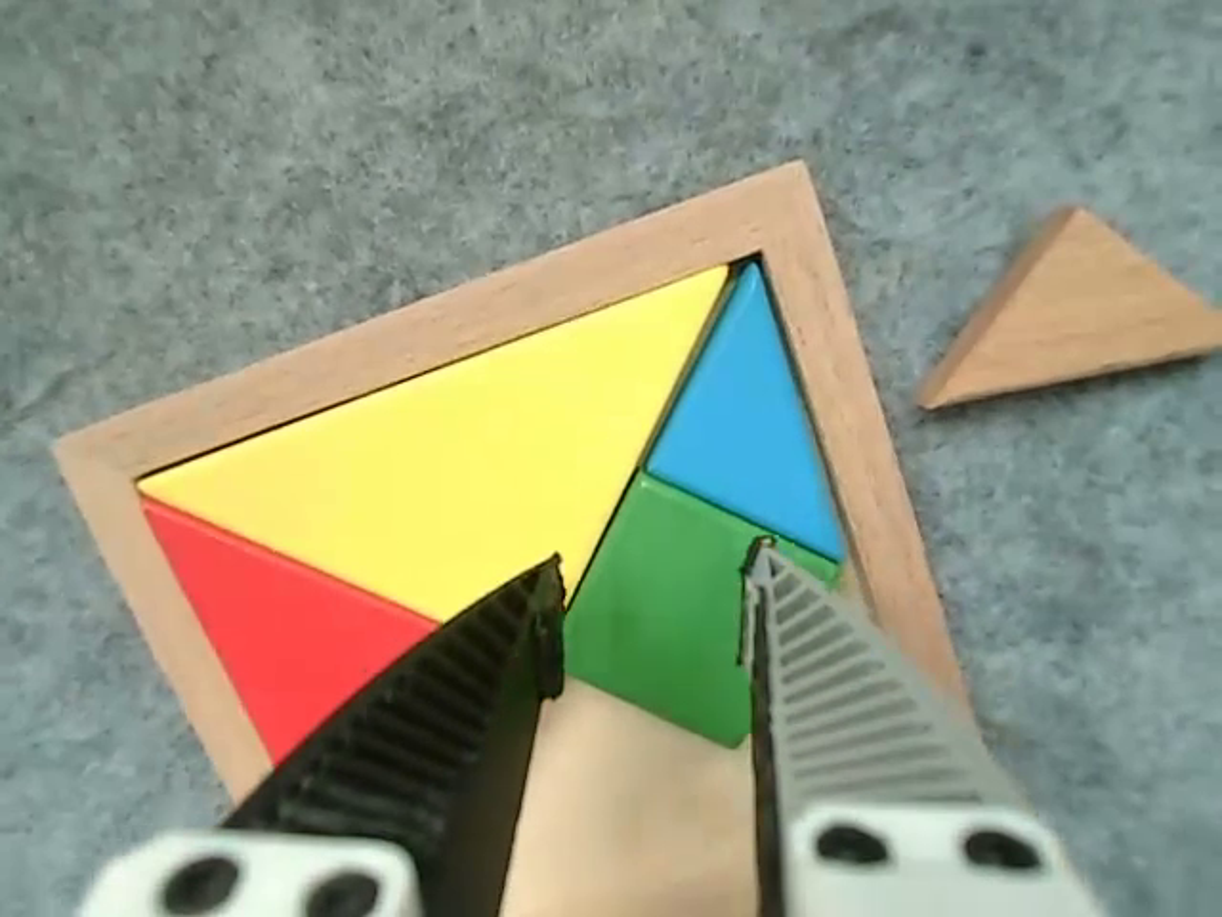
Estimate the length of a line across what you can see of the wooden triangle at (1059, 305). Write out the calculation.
Real size ~ 2.2 cm
Edge pixels: (1044, 228), (1074, 378)
Size in the image = sqrt((1074 - 1044)**2 + (378 - 228)**2) = 153 px
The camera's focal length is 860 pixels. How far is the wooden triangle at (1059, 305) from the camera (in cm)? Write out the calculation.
Distance = focal length * real size / size in the image = 860 * 2.2 / 153 = 12.4 cm
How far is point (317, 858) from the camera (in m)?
0.072
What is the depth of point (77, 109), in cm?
13.0
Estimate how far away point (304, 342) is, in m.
0.137
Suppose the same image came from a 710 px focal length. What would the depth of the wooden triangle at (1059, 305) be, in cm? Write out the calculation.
Distance = focal length * real size / size in the image = 710 * 2.2 / 153 = 10.2 cm
